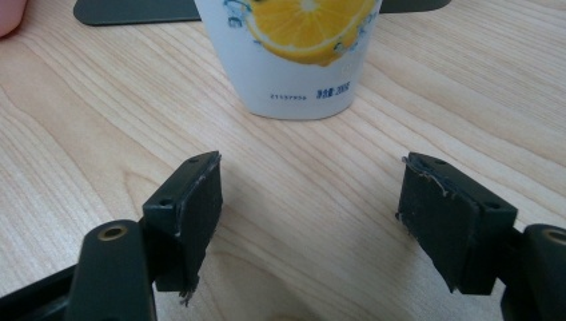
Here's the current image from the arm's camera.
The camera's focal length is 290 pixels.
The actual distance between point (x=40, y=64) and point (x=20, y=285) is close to 0.107 meters.
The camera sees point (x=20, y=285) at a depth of 0.093 meters.
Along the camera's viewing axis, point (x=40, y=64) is 0.143 meters out.
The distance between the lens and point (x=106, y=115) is 0.127 meters.
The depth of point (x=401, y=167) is 0.114 meters.
